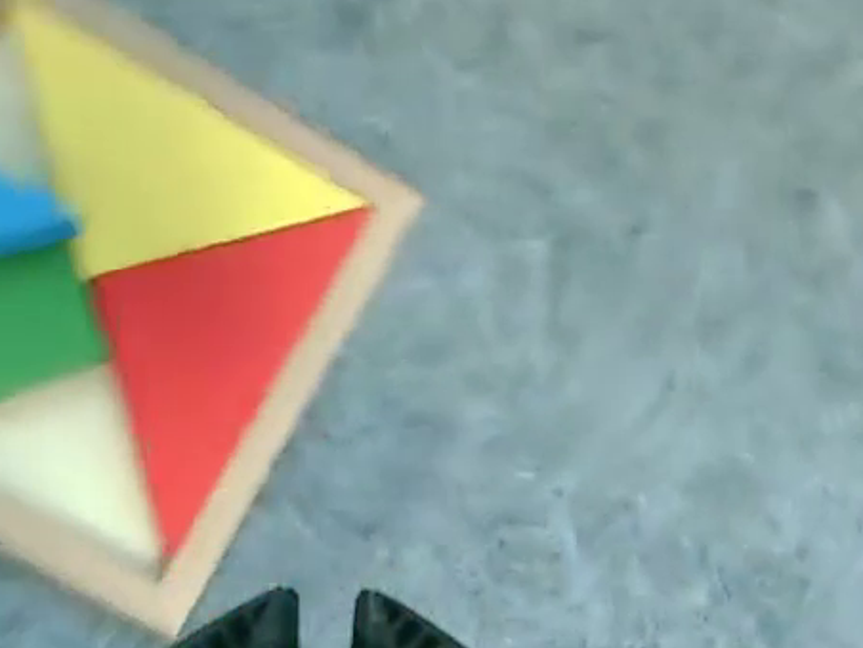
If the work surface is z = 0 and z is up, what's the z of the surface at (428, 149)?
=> It's 0.0 cm up.
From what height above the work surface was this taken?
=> It's 21.3 cm up.
